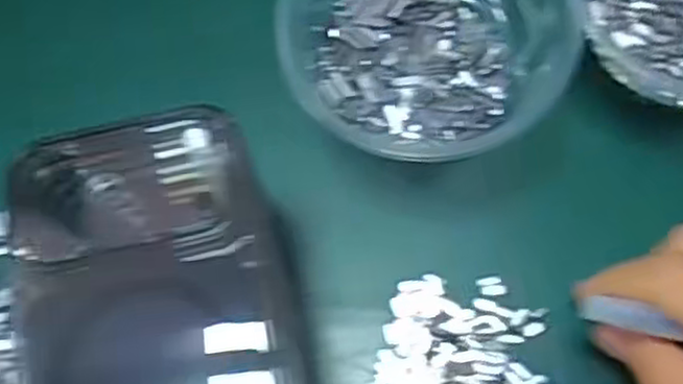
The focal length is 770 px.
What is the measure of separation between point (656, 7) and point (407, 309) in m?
0.159

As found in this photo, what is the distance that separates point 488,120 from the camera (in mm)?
304

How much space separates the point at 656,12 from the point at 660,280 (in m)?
0.126

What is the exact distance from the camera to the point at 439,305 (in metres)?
0.297

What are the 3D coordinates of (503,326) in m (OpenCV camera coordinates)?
(0.063, 0.051, 0.292)

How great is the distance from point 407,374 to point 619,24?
0.163 metres

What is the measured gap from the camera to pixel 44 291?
0.751ft

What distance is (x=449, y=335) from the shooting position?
0.291 m

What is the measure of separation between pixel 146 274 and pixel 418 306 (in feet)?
0.349

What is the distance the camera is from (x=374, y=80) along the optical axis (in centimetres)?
31.5

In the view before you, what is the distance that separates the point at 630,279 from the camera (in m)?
0.250

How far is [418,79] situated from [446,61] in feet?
0.048

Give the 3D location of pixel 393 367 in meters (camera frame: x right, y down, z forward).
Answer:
(0.020, 0.067, 0.291)

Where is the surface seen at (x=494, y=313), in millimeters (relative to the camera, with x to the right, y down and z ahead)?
(59, 47, 294)

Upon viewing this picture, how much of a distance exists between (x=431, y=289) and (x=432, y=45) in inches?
4.04

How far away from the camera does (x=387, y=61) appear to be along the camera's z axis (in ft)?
1.047

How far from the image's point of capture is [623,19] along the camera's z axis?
0.307m

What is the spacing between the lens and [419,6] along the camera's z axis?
0.325 metres
